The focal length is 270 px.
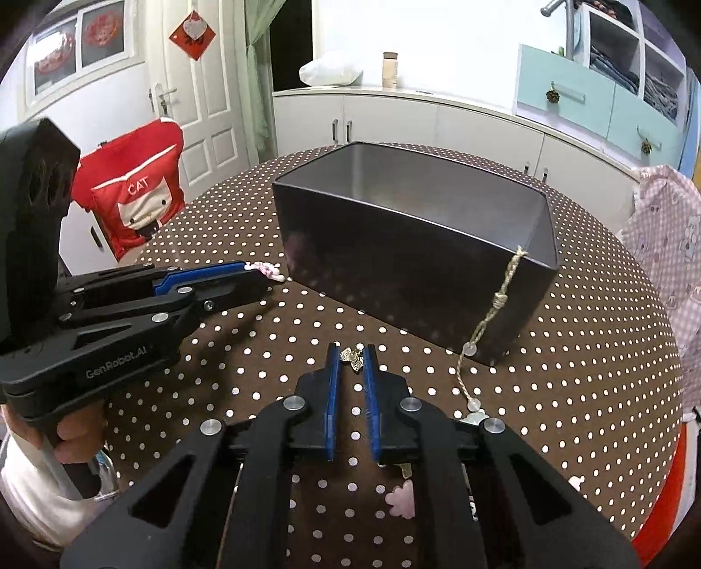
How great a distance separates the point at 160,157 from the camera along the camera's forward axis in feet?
2.18

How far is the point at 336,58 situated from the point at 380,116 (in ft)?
1.96

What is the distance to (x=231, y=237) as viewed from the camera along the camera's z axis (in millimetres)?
209

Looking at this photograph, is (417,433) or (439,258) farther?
(439,258)

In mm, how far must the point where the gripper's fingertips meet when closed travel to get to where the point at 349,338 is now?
14

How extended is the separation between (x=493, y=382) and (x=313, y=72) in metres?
1.48

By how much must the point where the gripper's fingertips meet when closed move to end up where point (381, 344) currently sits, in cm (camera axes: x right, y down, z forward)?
(1.5, -0.6, 0.8)

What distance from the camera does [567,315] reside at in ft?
0.47

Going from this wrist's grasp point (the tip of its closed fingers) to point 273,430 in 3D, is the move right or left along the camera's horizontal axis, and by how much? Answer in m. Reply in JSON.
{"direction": "left", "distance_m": 0.022}

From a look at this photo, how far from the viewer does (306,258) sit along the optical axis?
0.15 metres

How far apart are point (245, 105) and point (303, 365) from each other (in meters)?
2.34

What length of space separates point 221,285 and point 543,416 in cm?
17.7

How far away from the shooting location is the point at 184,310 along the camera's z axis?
95 mm

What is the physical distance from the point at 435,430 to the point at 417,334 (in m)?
0.07

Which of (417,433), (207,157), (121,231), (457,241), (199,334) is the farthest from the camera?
(207,157)

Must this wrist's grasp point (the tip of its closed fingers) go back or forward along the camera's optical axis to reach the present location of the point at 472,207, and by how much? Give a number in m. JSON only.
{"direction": "forward", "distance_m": 0.038}

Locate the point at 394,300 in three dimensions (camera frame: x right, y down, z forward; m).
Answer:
(0.022, 0.007, 0.132)

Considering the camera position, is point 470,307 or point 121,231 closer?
point 470,307

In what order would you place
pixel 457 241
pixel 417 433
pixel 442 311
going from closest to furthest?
pixel 417 433
pixel 457 241
pixel 442 311

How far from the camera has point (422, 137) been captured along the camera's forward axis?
2.737 ft

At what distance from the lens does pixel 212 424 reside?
2.56 inches

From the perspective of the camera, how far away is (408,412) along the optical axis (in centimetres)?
7.5

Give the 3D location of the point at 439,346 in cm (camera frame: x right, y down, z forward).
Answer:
(4.7, 3.2, 13.5)

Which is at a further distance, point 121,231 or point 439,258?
point 121,231

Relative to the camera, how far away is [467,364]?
126 mm

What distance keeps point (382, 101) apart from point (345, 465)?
1.04 meters

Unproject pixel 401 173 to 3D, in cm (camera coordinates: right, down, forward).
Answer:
(3.7, -8.0, 18.0)
